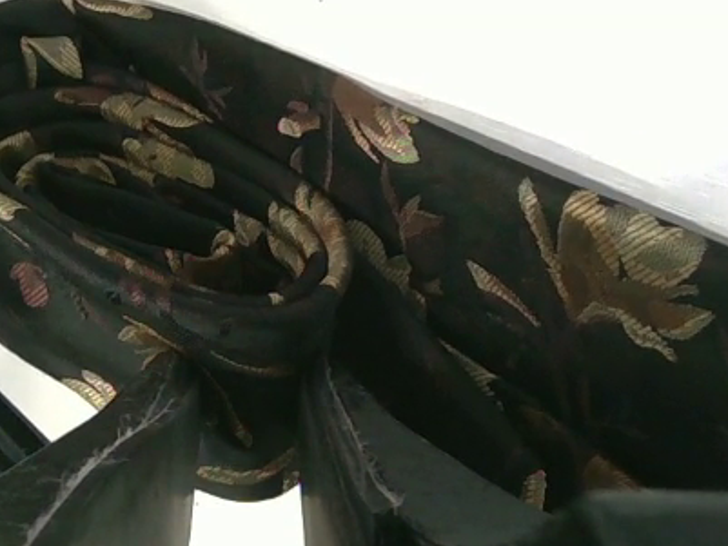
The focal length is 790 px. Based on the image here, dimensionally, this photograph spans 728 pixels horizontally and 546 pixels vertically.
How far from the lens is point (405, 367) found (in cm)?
14.8

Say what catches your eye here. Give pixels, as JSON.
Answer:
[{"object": "coiled tie", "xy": [153, 185]}]

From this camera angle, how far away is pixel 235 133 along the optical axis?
0.170 m

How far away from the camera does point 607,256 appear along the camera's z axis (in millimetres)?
119

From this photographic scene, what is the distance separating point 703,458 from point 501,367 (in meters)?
0.033

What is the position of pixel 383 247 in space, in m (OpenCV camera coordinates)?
(0.003, -0.005, 0.150)

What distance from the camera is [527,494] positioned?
132 mm

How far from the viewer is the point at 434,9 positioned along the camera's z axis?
5.26 inches

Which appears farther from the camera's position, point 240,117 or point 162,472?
point 240,117

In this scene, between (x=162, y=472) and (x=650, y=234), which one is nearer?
(x=162, y=472)

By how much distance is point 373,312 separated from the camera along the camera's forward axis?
0.152 meters

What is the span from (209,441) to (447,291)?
50mm

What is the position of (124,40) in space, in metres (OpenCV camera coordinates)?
(-0.055, -0.053, 0.172)

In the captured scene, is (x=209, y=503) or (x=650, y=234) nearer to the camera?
(x=650, y=234)

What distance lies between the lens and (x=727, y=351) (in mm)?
113

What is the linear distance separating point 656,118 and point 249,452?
0.085 metres

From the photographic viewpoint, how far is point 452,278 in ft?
0.459
